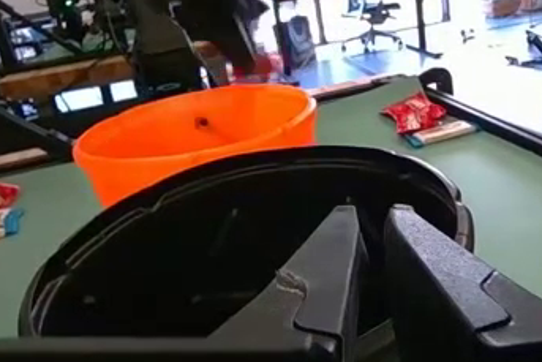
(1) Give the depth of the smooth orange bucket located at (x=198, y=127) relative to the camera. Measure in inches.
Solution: 19
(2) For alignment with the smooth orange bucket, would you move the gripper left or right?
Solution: left
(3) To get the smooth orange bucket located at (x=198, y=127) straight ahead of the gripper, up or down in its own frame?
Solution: down
